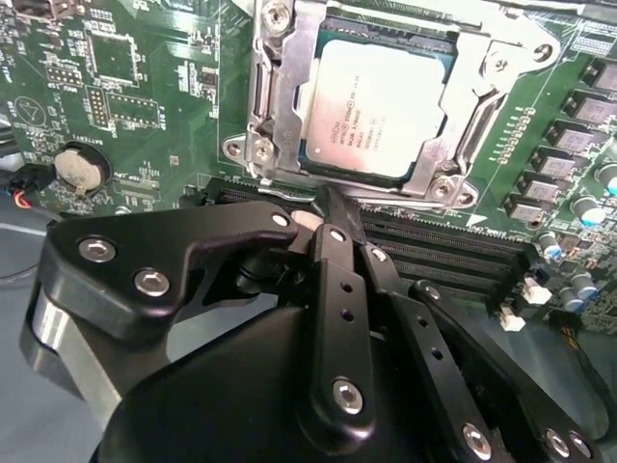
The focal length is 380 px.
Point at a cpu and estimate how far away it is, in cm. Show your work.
Location: (376, 105)
Endpoints: (313, 97), (440, 123)
Span in the image = sqrt((440 - 313)^2 + (123 - 97)^2) = 130 px
Physical span ≈ 4.4 cm
Distance = focal length * physical span / span in the image = 380 * 4.4 / 130 = 12.9 cm
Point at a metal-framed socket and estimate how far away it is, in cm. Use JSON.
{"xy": [265, 107], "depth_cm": 13.5}
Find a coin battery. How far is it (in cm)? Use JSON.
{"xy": [78, 167], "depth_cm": 16.1}
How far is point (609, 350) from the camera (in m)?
0.189
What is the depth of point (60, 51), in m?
0.137
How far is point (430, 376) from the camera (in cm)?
7.8
